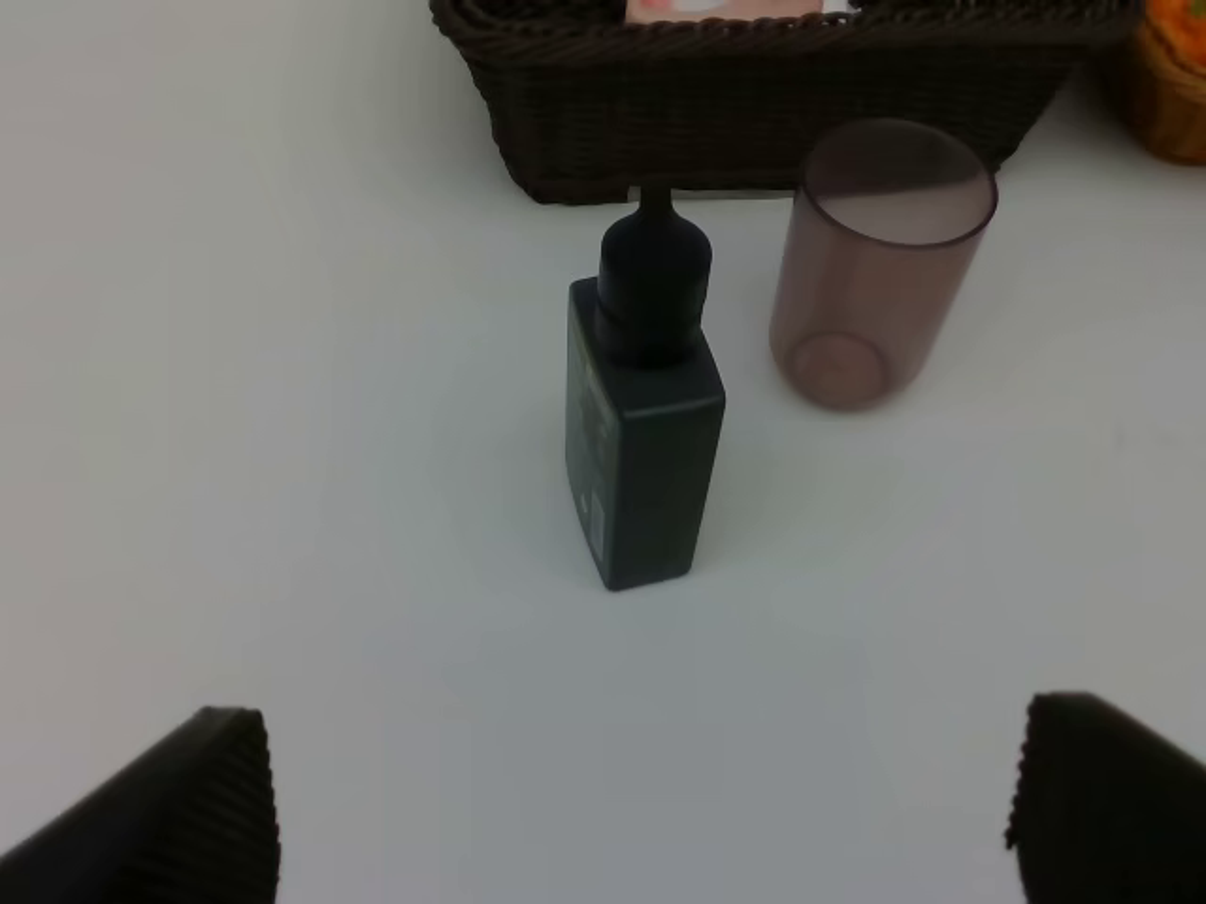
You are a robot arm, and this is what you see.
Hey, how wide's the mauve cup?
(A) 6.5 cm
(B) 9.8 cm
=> A
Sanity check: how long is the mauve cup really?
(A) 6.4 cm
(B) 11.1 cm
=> B
